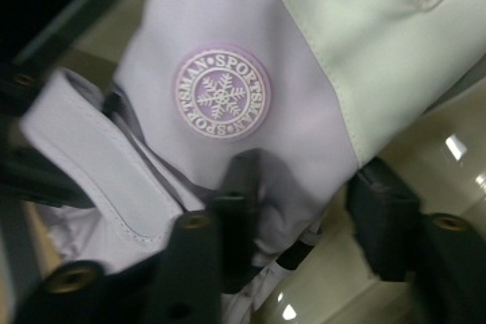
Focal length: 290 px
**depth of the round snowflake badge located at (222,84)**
In camera coordinates, the round snowflake badge located at (222,84) has a depth of 8.2 centimetres.

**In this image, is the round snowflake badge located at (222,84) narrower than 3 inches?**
Yes

